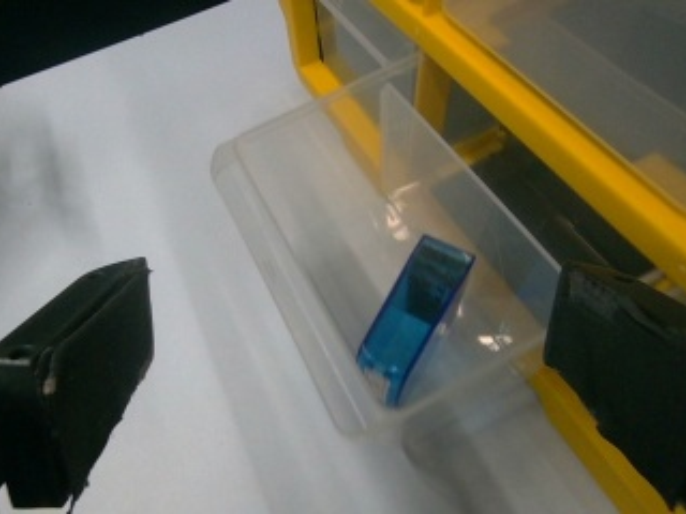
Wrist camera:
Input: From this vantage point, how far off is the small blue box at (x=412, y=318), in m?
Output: 0.165 m
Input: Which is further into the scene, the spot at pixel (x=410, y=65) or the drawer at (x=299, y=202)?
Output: The drawer at (x=299, y=202)
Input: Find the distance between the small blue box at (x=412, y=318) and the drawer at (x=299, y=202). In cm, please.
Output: 14.2 cm
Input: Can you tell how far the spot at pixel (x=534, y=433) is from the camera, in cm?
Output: 21.1 cm
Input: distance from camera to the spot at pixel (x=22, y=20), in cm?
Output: 38.8 cm
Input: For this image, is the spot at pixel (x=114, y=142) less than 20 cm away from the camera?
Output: No
